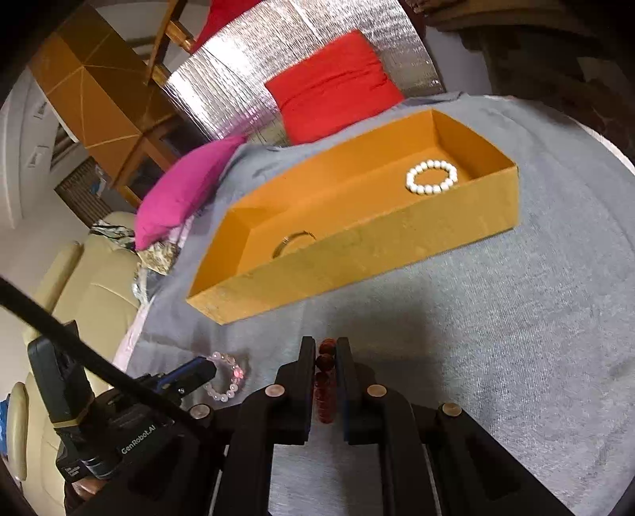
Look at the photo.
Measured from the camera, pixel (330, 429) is 0.157 m away.
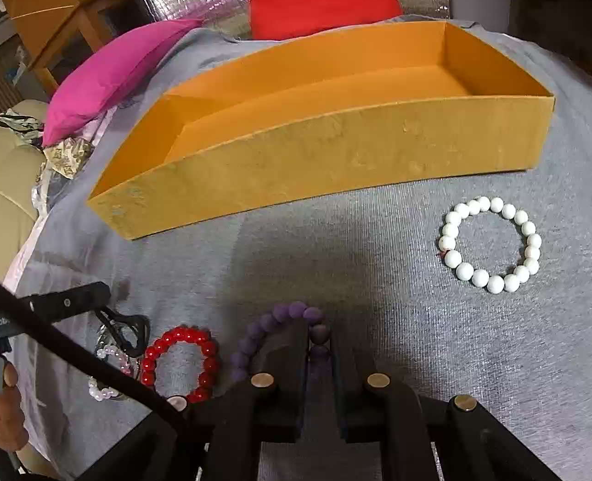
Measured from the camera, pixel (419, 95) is 0.230 m away.
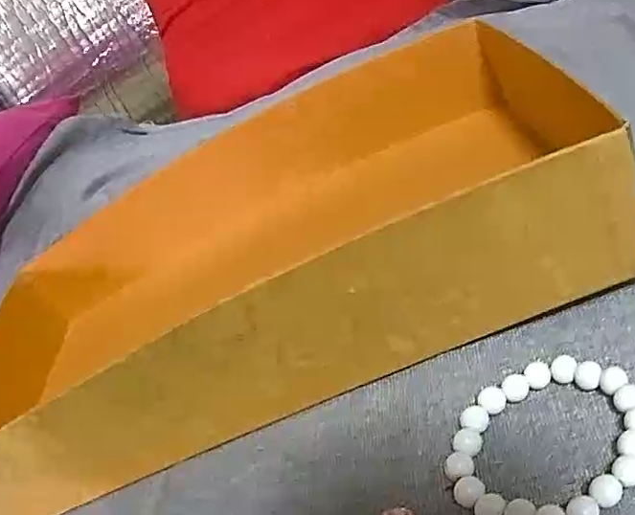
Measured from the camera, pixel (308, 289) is 0.196 m away.
